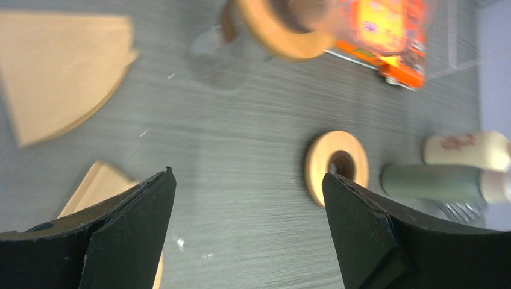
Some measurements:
[INFO] end effector advance needed to reach the soap bottle near (446,183) (cm): 11.8
[INFO] sideways move to the soap bottle near (446,183) (cm): right: 28.4
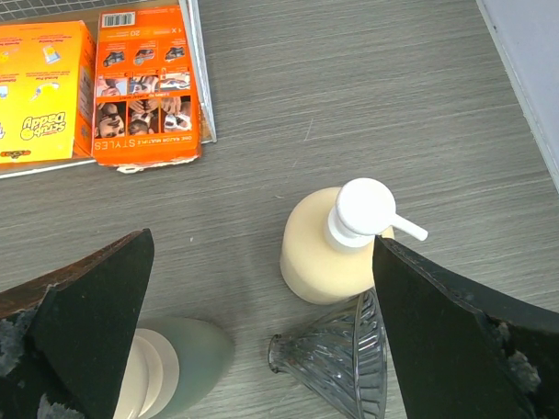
[INFO] end effector advance needed to reach the cream pump bottle near (345,214) (cm): 3.8
[INFO] sideways move to the cream pump bottle near (345,214) (cm): right: 4.1
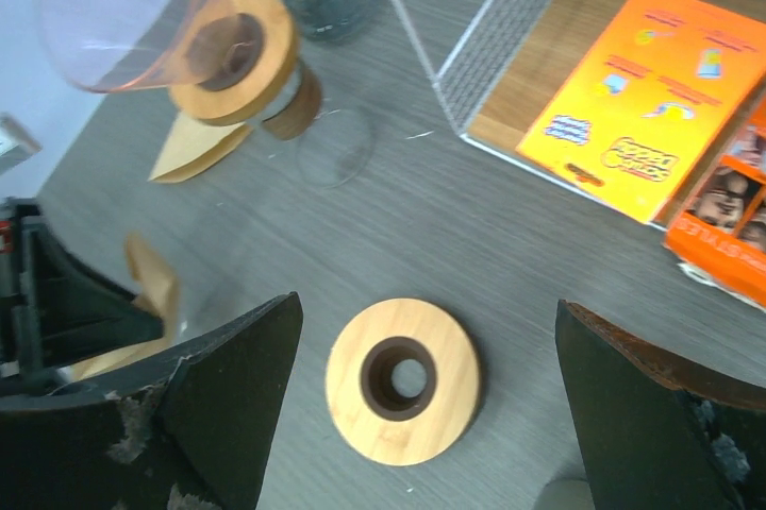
[INFO] end effector advance needed to reach the brown paper coffee filter near (151,271) (cm): 13.7
[INFO] sideways move to the brown paper coffee filter near (151,271) (cm): left: 22.0
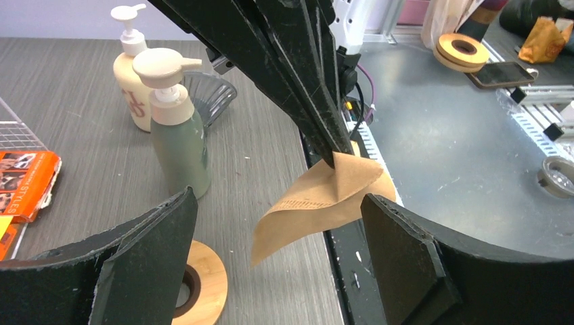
[INFO] sideways move to the brown paper coffee filter near (317,206) (cm): right: 1.7
